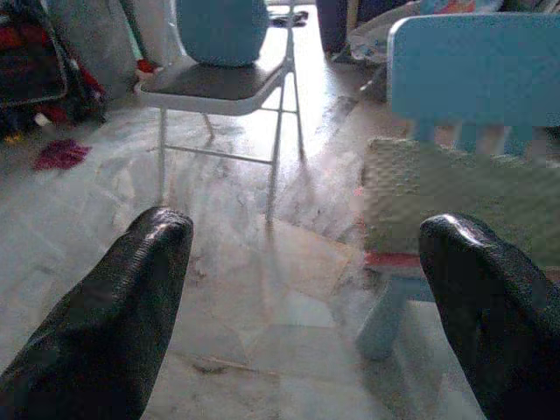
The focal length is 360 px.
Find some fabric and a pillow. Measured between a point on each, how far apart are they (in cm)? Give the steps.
Fabric: at (138, 288), depth ≈ 6.5 cm
Pillow: at (222, 32), depth ≈ 103.9 cm
Offset in the image plane ≈ 55.6 cm
Depth offset = 103.9 - 6.5 = 97.4 cm
Total distance = √(offset in the image plane² + depth offset²) = √(55.6² + 97.4²) = 112.2 cm
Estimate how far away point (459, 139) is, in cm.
74.0
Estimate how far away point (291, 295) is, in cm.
98.5
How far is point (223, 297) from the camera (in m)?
0.99
